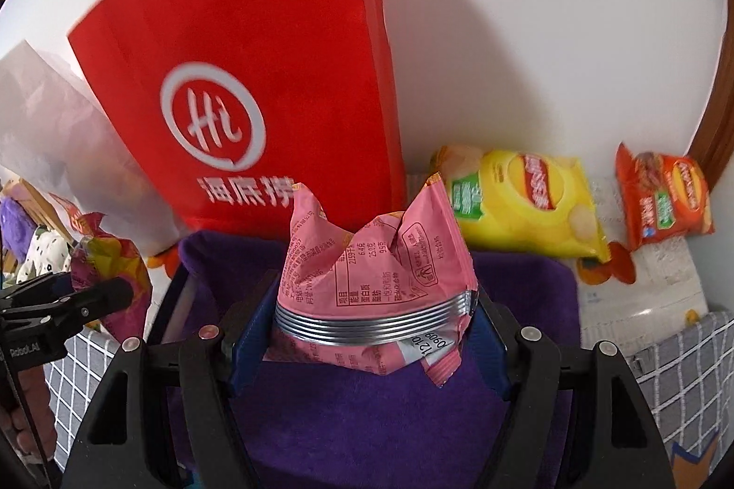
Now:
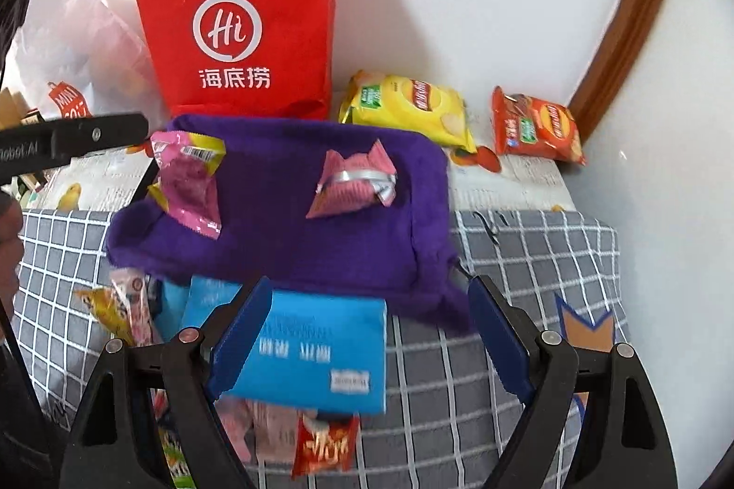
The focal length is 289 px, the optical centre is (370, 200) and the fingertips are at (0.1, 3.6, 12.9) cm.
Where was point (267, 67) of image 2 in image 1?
[289, 175]
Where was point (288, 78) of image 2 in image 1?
[327, 190]
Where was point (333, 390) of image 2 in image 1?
out of view
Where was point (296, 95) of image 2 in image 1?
[346, 213]
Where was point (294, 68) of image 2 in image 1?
[334, 177]
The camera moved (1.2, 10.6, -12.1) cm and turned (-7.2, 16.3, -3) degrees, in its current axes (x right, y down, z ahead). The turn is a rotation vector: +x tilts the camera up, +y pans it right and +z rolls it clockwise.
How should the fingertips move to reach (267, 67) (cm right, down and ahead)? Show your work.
In image 1: (289, 175)
Lens distortion: too large to triangulate
Depth by eye ≈ 28.3 cm
Right of the camera ≈ -11.5 cm
Down from the camera ≈ -14.9 cm
Offset = (right, down, depth) - fingertips = (-11.5, -14.9, 28.3) - (0.1, 3.6, 12.9) = (-11.6, -18.5, 15.4) cm
Between the fingers? no
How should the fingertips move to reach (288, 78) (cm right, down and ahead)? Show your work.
In image 1: (327, 190)
Lens distortion: too large to triangulate
Depth by eye ≈ 29.7 cm
Right of the camera ≈ -9.2 cm
Down from the camera ≈ -13.7 cm
Offset = (right, down, depth) - fingertips = (-9.2, -13.7, 29.7) - (0.1, 3.6, 12.9) = (-9.3, -17.3, 16.8) cm
Between the fingers? no
